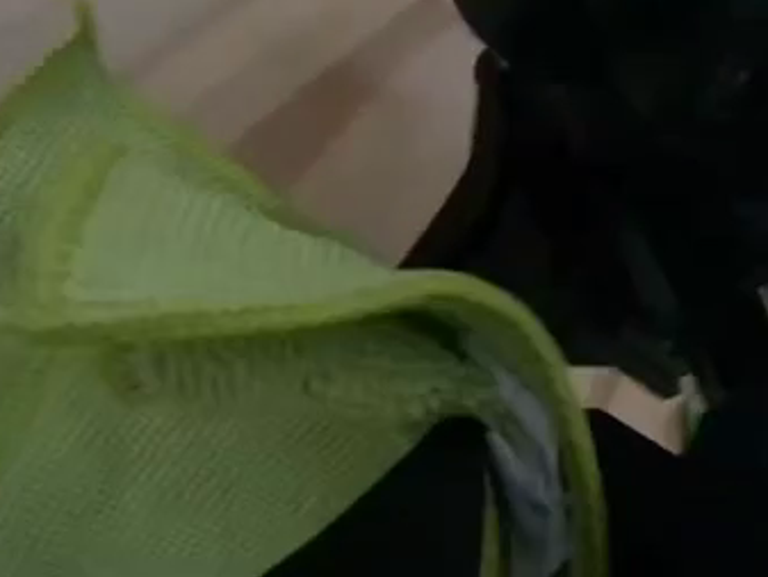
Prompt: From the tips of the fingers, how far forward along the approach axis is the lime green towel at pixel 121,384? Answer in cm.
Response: 2.7

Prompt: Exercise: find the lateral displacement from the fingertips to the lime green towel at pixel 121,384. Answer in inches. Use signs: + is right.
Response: -2.9

